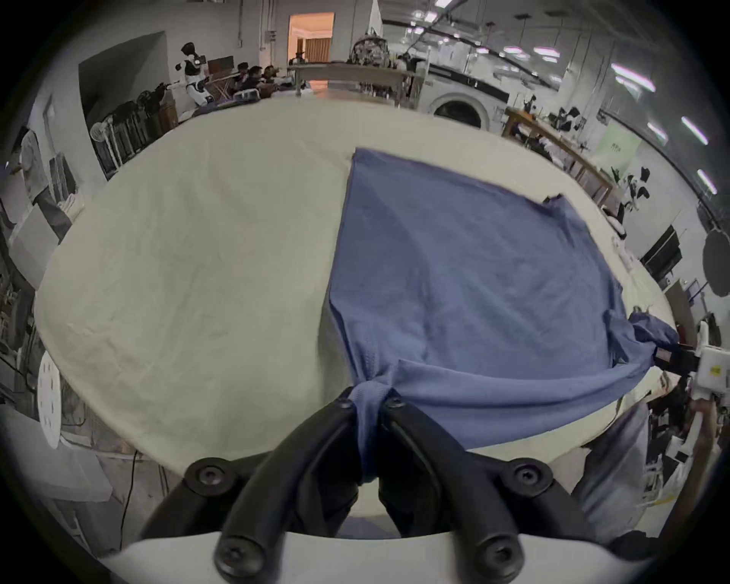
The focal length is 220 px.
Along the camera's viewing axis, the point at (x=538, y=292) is 24 centimetres out.
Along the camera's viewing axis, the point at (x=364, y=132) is 42 centimetres out.
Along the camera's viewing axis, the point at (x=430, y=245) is 24 centimetres out.
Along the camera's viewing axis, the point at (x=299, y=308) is 18 centimetres out.
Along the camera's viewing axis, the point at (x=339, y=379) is 16 centimetres out.
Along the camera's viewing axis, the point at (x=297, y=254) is 21 centimetres out.
